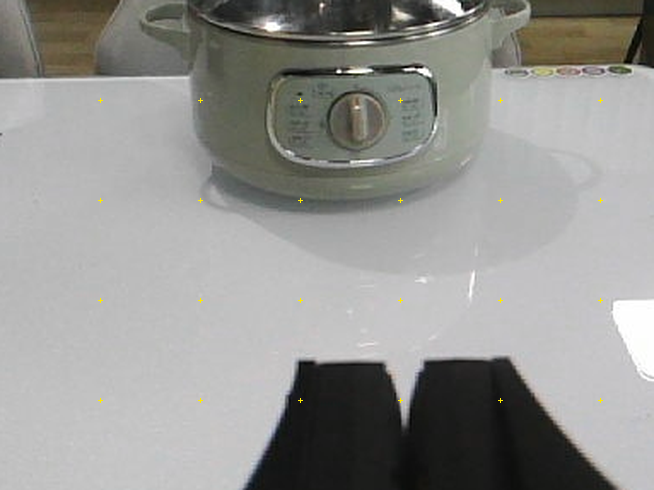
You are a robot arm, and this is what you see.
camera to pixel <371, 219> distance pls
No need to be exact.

635 mm

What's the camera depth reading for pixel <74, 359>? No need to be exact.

514 mm

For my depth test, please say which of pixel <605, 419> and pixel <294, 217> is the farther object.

pixel <294, 217>

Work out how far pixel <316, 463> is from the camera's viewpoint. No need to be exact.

96 mm

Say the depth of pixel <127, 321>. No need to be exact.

542 mm

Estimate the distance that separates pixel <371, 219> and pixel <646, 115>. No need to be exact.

330 mm

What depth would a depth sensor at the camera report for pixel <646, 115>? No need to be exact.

787 mm

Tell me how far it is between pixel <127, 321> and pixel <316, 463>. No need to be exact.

463 mm

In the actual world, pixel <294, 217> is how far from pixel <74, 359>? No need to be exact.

197 mm

